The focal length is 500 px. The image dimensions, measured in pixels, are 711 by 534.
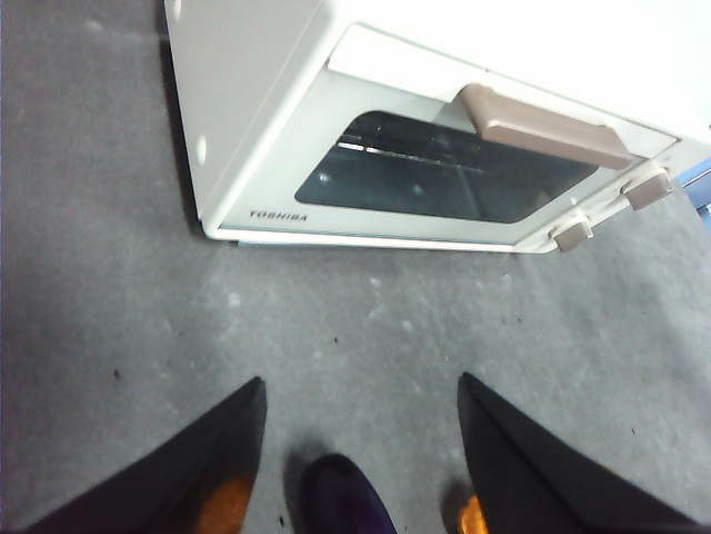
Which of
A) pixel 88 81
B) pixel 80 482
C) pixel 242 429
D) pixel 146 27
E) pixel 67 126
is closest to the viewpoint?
pixel 242 429

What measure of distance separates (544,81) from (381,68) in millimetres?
96

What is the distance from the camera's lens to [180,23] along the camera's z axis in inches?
14.15

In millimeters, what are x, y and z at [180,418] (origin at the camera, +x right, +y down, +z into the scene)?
(-105, 86, 290)

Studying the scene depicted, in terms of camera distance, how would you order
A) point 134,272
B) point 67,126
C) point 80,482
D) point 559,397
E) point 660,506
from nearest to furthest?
point 660,506, point 80,482, point 134,272, point 67,126, point 559,397

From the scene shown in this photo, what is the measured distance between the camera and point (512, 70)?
251 millimetres

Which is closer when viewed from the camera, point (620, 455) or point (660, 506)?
point (660, 506)

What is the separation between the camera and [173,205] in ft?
1.158

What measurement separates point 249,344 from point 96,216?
0.410 ft

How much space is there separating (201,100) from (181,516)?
0.291m

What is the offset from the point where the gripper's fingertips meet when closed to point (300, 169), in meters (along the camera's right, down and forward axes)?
(-0.037, -0.085, 0.161)

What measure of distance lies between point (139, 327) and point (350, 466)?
0.152 m

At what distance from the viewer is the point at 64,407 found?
26.2 centimetres

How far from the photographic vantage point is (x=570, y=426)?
0.471 metres

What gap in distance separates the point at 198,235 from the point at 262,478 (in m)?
0.166

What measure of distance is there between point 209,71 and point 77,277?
0.477 feet

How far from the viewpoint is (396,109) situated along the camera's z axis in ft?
0.837

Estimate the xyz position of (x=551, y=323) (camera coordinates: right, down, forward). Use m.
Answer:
(0.197, 0.059, 0.533)

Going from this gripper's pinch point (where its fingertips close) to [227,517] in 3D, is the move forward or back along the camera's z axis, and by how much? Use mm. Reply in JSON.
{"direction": "back", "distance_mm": 27}

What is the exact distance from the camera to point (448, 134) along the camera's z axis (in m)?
0.289

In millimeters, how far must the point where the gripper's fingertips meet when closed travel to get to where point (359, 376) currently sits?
252

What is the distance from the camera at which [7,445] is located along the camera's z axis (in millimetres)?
241

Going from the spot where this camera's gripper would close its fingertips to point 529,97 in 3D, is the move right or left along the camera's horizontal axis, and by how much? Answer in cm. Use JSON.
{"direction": "right", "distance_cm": 8.7}

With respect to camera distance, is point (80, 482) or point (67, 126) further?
point (67, 126)

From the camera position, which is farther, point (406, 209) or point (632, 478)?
point (632, 478)

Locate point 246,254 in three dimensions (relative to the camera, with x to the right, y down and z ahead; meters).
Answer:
(-0.086, -0.010, 0.366)

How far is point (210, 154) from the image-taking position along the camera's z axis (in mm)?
305
